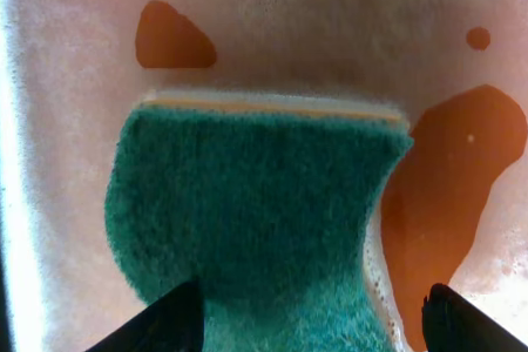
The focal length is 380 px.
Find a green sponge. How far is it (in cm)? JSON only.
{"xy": [244, 190], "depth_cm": 8.8}
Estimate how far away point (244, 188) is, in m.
0.088
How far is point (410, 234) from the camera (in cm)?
11.2
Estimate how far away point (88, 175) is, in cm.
10.8
